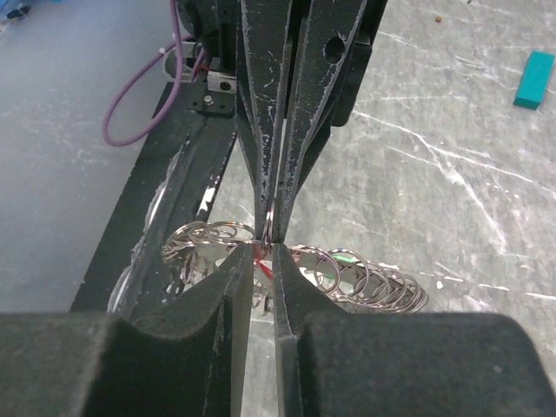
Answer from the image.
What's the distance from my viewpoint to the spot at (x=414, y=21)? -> The photo places the spot at (x=414, y=21) at a depth of 51.4 centimeters.
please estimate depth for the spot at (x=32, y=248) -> The camera is separated from the spot at (x=32, y=248) by 45.4 centimeters.
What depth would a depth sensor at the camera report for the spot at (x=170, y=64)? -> The spot at (x=170, y=64) appears at a camera distance of 53.9 centimeters.
